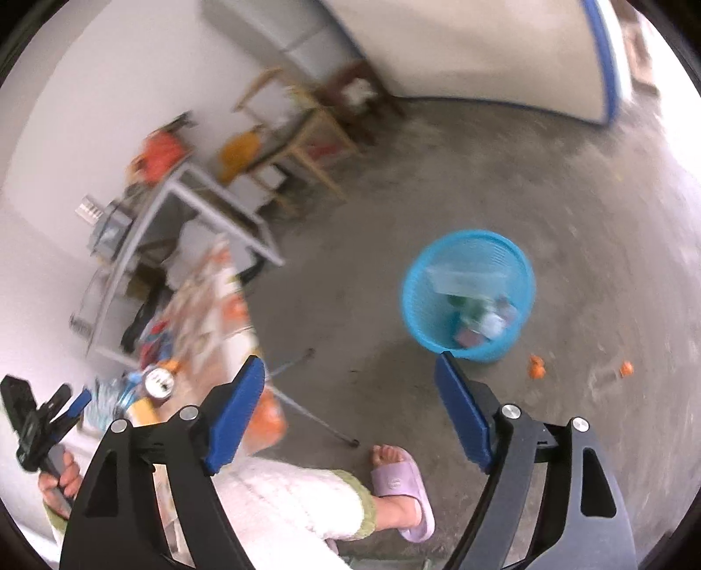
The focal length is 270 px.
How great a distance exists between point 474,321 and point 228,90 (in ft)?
7.875

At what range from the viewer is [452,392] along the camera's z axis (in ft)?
0.305

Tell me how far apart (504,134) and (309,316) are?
1050 millimetres

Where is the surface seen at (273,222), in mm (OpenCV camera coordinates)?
(-474, -429, 1654)

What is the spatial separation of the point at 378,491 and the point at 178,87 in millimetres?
2687

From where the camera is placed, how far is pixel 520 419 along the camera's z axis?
65mm

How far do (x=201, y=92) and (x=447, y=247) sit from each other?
2289 mm

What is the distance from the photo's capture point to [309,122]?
101.4cm

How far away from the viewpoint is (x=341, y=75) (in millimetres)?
1036

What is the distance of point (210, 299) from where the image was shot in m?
0.420

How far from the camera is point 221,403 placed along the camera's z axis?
80mm

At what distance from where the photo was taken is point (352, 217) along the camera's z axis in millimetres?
1130

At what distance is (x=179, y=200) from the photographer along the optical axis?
1.653m

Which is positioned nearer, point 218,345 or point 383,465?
point 218,345

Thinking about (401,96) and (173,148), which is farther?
(401,96)

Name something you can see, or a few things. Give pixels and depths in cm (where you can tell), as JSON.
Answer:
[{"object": "purple slipper", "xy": [401, 482], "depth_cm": 46.2}, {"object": "blue mesh trash basket", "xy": [471, 292]}]

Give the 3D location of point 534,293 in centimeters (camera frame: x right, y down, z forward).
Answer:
(44.4, 1.1, 52.8)

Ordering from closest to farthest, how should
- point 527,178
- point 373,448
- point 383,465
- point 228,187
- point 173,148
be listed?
1. point 383,465
2. point 373,448
3. point 527,178
4. point 173,148
5. point 228,187
